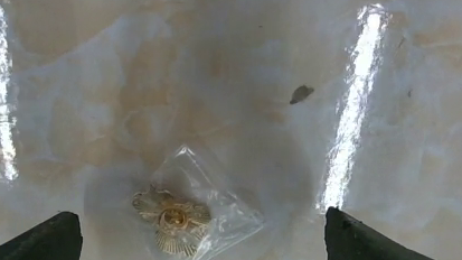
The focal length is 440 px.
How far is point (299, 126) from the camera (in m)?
0.150
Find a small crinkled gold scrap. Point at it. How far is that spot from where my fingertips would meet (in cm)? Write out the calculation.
Where the fingertips would meet: at (199, 221), depth ≈ 14.9 cm
Small crinkled gold scrap: at (180, 220), depth ≈ 16.1 cm
Ahead = object depth − fingertip depth = 16.1 − 14.9 = 1.2 cm
Right of the fingertips ≈ -0.7 cm
Down from the fingertips ≈ 0.1 cm
Total distance = √(ahead² + right² + down²) = √(1.2² + (-0.7)² + 0.1²) = 1.4 cm
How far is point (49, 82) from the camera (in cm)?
14.2
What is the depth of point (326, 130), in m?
0.150
